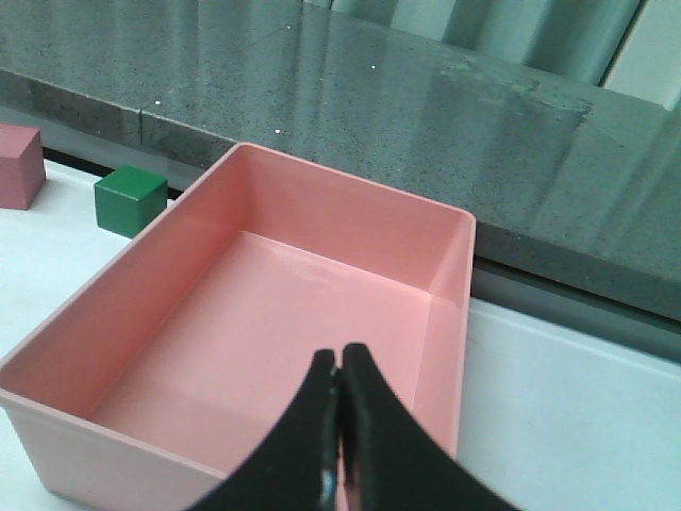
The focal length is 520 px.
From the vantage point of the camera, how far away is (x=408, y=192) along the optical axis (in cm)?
52.2

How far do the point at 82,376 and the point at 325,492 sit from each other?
1.063 ft

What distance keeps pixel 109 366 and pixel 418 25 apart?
3.091 feet

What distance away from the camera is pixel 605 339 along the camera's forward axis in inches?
21.49

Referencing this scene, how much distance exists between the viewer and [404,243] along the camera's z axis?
52.0 cm

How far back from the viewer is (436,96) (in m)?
0.769

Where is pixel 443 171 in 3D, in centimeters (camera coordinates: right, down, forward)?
(11.6, -7.8, 57.3)

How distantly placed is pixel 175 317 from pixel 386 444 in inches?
15.58

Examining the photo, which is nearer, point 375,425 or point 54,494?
point 375,425

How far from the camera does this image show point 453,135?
66.4cm

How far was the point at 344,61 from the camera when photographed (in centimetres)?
80.6

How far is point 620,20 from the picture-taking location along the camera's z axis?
0.970 meters

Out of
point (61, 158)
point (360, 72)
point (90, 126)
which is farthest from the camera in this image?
point (360, 72)

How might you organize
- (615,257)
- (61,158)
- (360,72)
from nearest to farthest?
(615,257) < (61,158) < (360,72)

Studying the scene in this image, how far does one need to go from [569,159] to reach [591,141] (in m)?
0.104

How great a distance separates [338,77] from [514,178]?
29.5 cm

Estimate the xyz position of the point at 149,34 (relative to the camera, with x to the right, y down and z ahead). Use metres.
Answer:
(-0.251, -0.279, 0.707)

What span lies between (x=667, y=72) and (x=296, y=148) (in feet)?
2.669

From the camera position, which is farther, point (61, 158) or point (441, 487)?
point (61, 158)

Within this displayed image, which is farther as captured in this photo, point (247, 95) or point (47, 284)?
point (247, 95)

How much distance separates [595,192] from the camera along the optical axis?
2.012 feet

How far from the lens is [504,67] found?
0.975m

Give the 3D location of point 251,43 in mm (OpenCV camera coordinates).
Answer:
(-126, -294, 775)
